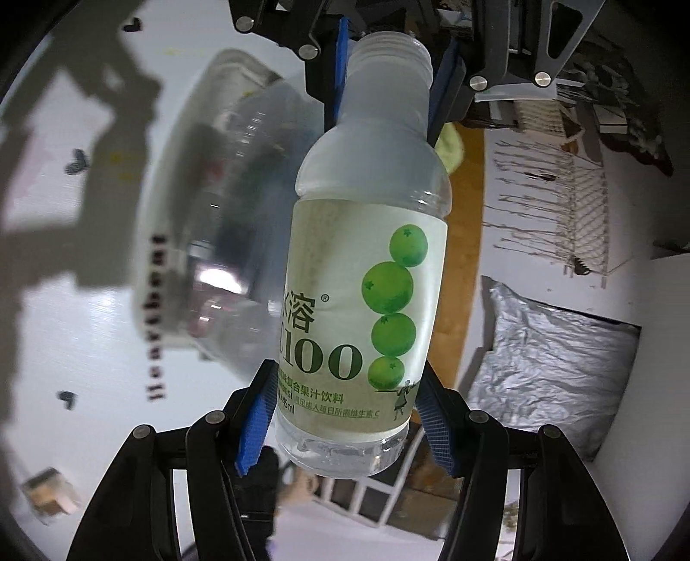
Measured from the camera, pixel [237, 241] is 26.3cm away.
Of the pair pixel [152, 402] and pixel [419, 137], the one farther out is pixel [152, 402].
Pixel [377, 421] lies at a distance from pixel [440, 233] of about 6.6cm.
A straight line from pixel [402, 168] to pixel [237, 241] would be 23.3cm long.
